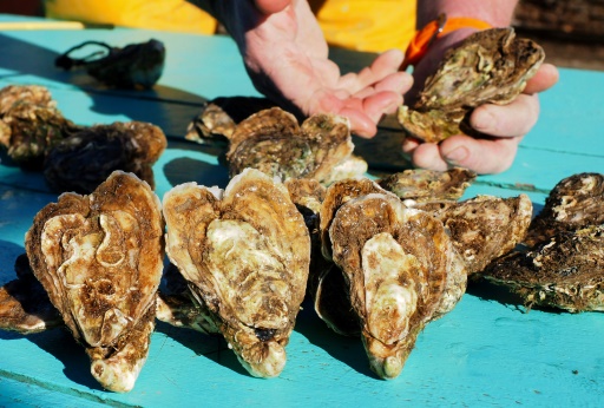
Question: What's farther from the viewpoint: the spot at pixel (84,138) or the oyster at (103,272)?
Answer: the spot at pixel (84,138)

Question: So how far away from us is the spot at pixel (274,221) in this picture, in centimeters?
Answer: approx. 70.6 centimeters

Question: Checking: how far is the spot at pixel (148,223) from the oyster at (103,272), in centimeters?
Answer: approx. 3.7 centimeters

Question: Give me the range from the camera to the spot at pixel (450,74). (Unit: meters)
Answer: approx. 0.939 meters

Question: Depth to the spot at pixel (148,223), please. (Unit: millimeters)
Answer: approx. 701 millimeters

